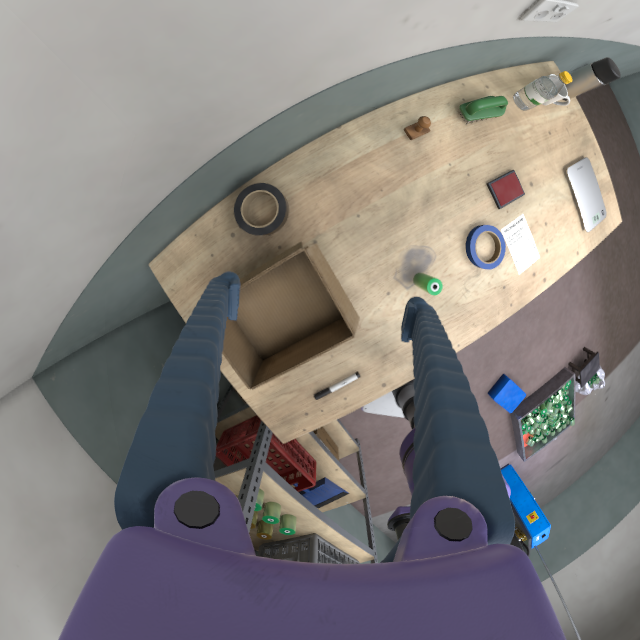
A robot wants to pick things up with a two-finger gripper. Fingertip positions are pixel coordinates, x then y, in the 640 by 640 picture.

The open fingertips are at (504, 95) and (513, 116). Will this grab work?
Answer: No

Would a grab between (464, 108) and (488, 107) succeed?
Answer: No

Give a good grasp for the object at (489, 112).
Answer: [[471, 95], [483, 120]]

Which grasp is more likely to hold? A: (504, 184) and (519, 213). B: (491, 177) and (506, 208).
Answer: B

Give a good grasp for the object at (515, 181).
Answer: [[499, 173], [513, 204]]

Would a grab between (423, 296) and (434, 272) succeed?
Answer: Yes

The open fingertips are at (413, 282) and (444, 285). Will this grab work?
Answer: Yes

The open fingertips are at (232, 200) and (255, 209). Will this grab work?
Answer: No

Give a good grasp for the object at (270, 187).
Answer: [[228, 216], [258, 212]]

